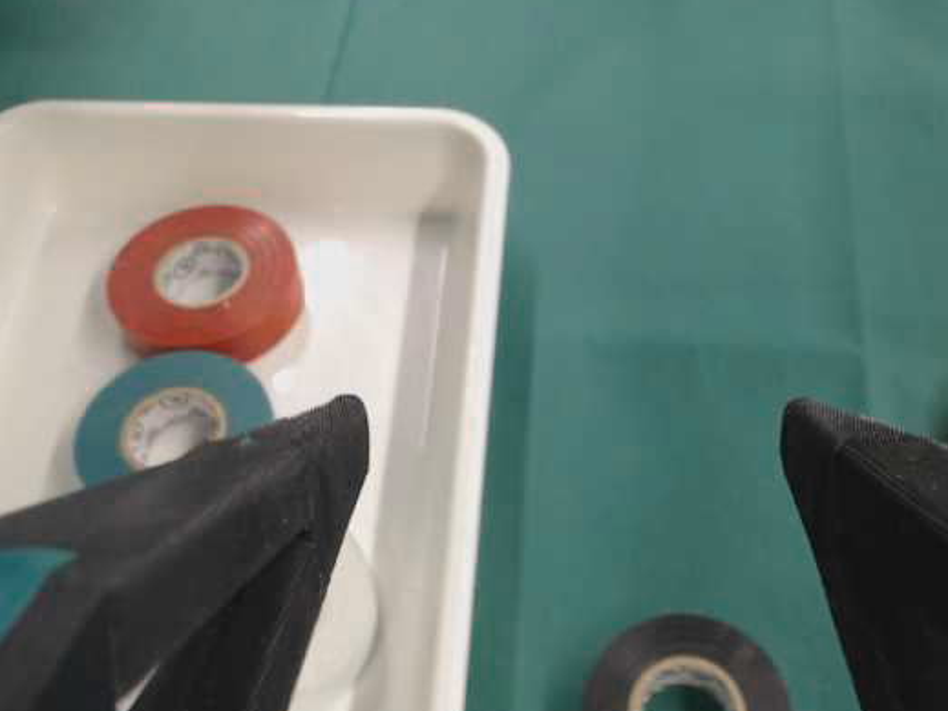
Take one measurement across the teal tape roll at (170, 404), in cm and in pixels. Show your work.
Actual size ≈ 6.7 cm
Opposite edges: (76, 441), (251, 374)
Apparent size = sqrt((251 - 76)^2 + (441 - 374)^2) = 187 px
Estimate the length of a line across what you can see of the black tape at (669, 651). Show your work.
Actual size ≈ 6.5 cm
Opposite edges: (587, 693), (786, 693)
Apparent size = 786 - 587 = 199 px
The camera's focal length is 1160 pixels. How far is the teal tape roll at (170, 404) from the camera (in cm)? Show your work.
Distance = focal length * actual size / apparent size = 1160 * 6.7 / 187 = 41.6 cm
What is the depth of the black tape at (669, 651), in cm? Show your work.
Distance = focal length * actual size / apparent size = 1160 * 6.5 / 199 = 37.9 cm
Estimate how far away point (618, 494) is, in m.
0.44
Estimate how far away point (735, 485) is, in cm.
44.0
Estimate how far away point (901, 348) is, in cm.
47.6
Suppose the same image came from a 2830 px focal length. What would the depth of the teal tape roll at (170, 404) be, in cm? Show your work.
Distance = focal length * actual size / apparent size = 2830 * 6.7 / 187 = 101.4 cm
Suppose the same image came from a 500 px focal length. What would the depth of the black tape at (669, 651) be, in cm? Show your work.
Distance = focal length * actual size / apparent size = 500 * 6.5 / 199 = 16.3 cm
